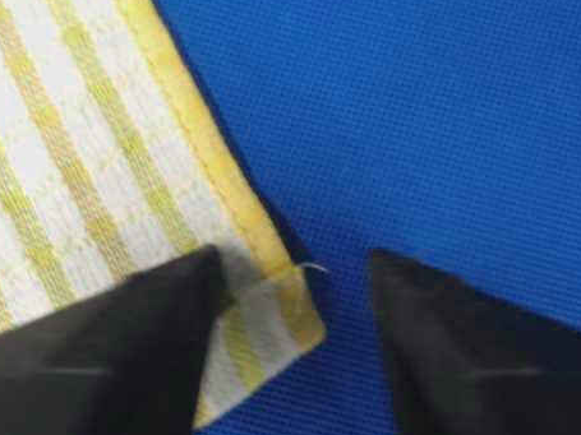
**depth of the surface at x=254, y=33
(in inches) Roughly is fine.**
7in

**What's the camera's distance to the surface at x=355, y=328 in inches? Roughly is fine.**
6in

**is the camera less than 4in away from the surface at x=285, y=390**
no

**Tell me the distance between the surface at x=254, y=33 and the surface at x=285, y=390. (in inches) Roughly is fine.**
3in

